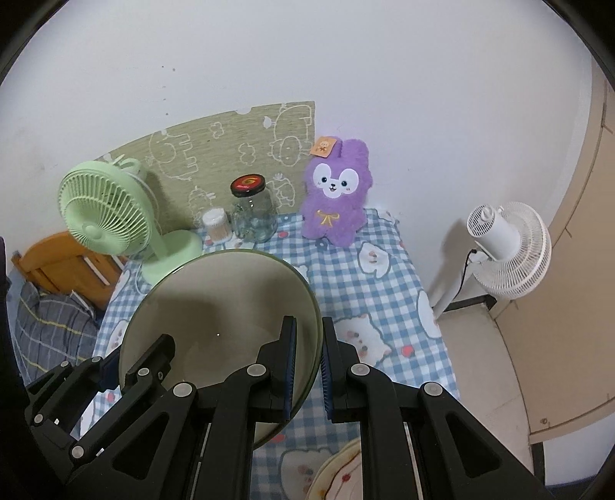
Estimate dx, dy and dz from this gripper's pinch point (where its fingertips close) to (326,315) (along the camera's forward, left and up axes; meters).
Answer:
(0.267, -0.034, -0.051)

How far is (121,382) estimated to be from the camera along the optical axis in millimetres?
90

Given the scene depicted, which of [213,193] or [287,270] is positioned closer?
[287,270]

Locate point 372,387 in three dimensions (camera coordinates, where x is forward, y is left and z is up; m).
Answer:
(0.069, -0.022, -0.041)

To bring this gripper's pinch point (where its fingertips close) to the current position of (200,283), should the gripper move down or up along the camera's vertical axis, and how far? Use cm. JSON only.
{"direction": "up", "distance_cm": 2.3}

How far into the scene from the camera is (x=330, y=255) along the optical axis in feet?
1.592

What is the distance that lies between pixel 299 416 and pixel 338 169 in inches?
16.76

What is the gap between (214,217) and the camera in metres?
0.489

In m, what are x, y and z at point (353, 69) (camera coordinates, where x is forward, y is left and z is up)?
(0.332, -0.091, 0.370)

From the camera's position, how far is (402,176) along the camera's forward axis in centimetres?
52.1

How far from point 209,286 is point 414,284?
0.371m

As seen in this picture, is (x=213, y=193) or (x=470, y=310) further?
(x=470, y=310)

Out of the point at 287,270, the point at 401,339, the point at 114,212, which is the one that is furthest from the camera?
the point at 401,339

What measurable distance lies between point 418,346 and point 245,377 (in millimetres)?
349

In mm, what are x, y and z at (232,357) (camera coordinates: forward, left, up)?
(158, 54, -68)

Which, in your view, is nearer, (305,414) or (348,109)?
(305,414)

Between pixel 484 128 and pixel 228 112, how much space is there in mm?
616

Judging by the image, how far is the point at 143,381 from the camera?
0.084 meters

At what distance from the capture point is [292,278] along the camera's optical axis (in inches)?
5.21

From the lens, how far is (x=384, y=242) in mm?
497

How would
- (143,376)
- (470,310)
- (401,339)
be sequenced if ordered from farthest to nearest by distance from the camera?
(470,310), (401,339), (143,376)

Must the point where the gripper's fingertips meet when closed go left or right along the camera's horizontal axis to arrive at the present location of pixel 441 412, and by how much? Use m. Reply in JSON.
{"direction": "right", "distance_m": 0.041}

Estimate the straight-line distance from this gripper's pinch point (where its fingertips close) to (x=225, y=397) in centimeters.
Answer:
7.1

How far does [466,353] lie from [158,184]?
4.725 ft

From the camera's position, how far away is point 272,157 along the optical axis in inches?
18.41

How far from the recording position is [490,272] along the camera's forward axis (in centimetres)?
51.3

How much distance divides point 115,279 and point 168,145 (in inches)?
21.82
